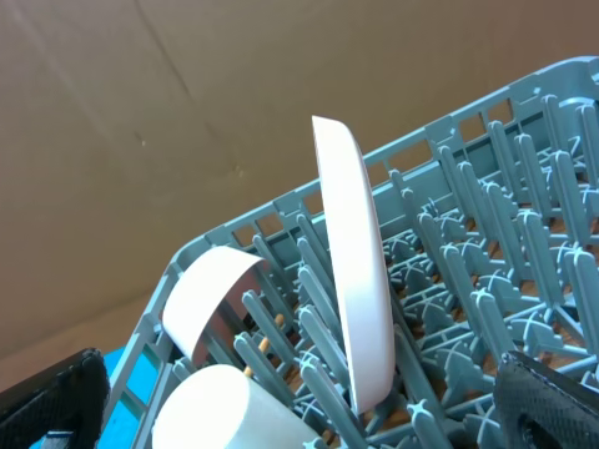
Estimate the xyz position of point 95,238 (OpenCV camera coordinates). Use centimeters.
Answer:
(-34.0, 2.4, 67.2)

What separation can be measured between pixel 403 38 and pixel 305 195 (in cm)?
24.9

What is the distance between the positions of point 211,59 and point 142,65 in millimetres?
94

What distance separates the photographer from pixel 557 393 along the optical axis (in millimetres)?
73

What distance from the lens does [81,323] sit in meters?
0.75

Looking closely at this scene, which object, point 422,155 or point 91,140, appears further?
point 91,140

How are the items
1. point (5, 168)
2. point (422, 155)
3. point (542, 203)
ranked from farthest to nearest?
1. point (5, 168)
2. point (422, 155)
3. point (542, 203)

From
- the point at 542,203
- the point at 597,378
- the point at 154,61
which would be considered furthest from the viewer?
the point at 154,61

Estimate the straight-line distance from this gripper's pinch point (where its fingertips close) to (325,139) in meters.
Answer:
0.15

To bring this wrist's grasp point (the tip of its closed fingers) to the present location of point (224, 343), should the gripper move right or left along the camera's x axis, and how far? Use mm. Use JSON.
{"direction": "left", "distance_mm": 65}

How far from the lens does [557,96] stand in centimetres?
41.9

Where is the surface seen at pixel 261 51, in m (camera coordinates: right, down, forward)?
(-0.050, -0.228, 0.531)

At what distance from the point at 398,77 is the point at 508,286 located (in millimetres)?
333

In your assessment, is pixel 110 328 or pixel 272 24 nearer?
pixel 272 24

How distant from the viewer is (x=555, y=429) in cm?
7.4

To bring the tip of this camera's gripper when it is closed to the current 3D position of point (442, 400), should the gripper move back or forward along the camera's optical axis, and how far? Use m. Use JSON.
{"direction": "forward", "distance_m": 0.165}

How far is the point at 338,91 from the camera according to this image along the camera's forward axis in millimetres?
552

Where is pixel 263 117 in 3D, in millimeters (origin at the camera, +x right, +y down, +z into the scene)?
(-50, -151, 571)

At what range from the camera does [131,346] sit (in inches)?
13.45

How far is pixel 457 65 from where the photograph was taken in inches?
20.93

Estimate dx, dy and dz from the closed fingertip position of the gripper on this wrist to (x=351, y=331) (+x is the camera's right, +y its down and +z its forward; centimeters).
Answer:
(2.2, 1.0, 7.4)

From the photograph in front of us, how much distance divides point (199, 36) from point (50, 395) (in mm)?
534

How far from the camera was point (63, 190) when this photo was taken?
0.63 metres

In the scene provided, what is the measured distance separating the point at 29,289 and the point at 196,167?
0.41 meters

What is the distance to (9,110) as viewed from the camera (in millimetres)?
574

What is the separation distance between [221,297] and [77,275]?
495 mm

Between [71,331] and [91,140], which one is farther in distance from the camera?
[71,331]
